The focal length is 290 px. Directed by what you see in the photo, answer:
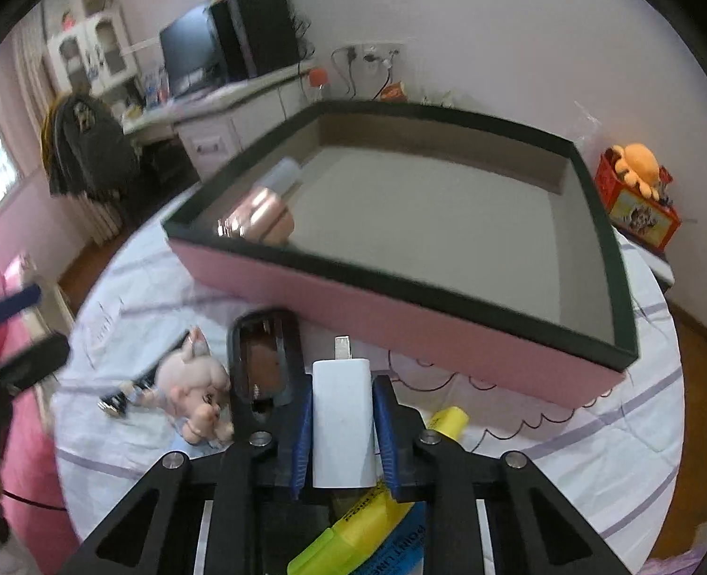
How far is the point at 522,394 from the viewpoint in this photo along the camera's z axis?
12.6 cm

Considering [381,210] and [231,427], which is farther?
[381,210]

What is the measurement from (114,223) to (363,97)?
190.7 centimetres

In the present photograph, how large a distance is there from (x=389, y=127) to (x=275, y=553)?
1.157 feet

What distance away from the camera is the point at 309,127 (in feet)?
0.93

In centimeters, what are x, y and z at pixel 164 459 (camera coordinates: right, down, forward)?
(-5.3, 4.7, 5.8)

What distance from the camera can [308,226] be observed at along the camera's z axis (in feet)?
0.72

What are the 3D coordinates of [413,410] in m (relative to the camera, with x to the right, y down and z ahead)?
(0.021, 0.041, 0.091)

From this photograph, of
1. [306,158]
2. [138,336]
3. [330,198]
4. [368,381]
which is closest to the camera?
[368,381]

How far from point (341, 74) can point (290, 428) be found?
4.091 ft

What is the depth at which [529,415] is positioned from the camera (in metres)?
0.12

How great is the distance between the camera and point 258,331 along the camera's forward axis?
0.16 m

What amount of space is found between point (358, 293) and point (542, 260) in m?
0.15

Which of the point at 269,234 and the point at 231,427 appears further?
the point at 269,234

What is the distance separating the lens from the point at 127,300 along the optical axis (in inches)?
7.77

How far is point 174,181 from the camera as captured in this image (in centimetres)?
117.2

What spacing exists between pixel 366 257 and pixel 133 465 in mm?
207

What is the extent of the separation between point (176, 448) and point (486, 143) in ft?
1.15

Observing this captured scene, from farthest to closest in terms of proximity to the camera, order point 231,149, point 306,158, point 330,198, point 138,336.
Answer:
point 231,149 → point 306,158 → point 330,198 → point 138,336

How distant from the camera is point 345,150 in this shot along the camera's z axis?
0.30 metres

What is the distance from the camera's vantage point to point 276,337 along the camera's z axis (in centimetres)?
15.3

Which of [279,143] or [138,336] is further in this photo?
[279,143]

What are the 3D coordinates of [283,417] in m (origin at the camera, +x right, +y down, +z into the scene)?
(-0.023, 0.042, 0.086)
